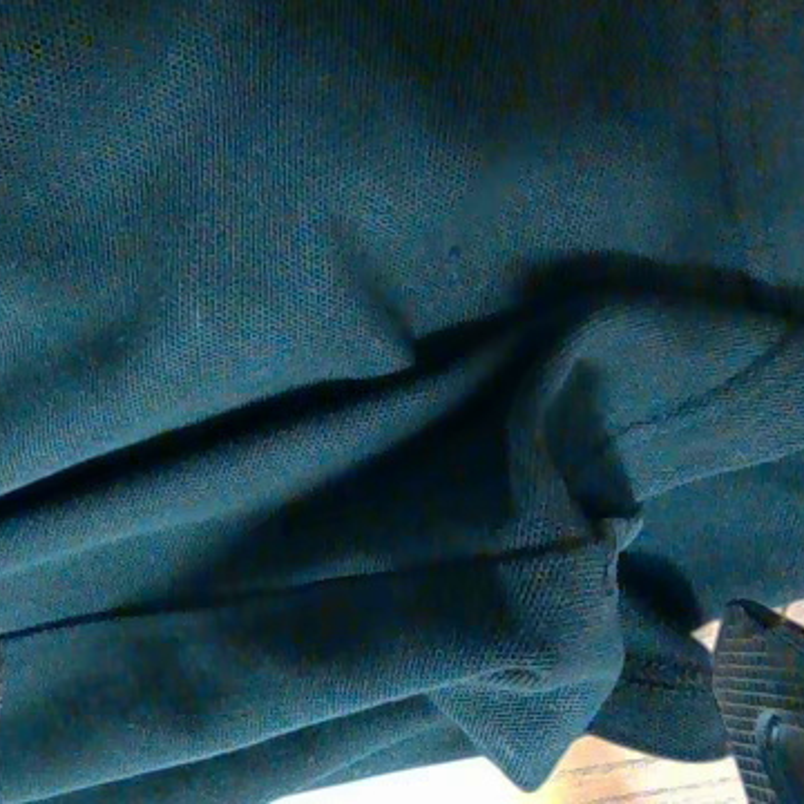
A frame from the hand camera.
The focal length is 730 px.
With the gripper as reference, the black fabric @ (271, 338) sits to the left.
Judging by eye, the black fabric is one hundred twenty-eight millimetres from the camera.
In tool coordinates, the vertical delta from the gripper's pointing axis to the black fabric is twenty-eight millimetres up.
